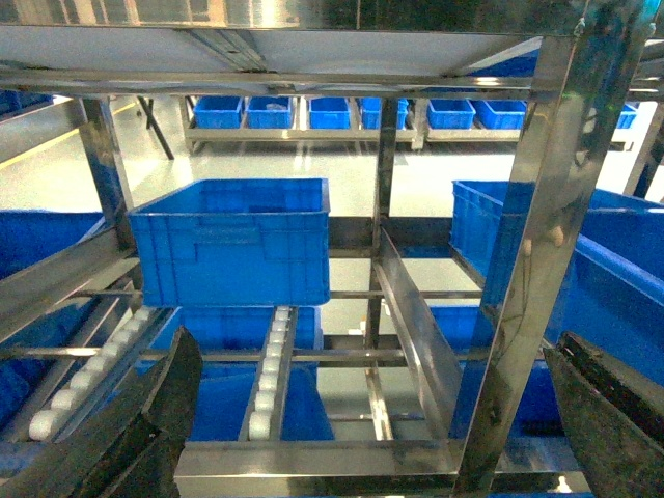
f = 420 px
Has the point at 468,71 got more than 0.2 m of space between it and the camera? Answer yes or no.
Yes.
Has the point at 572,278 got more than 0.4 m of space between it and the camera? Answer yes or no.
Yes.
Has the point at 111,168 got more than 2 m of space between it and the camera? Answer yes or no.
No.
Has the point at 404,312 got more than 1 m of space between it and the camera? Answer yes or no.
No.
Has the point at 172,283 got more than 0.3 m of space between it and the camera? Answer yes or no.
Yes.
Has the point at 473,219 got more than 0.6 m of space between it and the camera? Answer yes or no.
Yes.
